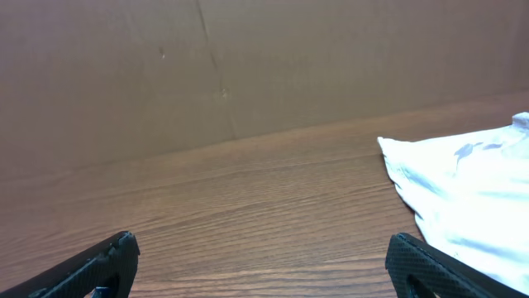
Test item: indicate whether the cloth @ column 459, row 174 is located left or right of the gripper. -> Right!
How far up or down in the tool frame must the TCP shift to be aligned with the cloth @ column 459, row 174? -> Go 109 millimetres down.
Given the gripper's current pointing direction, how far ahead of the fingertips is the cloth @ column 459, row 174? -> Roughly 241 millimetres ahead of the tips.
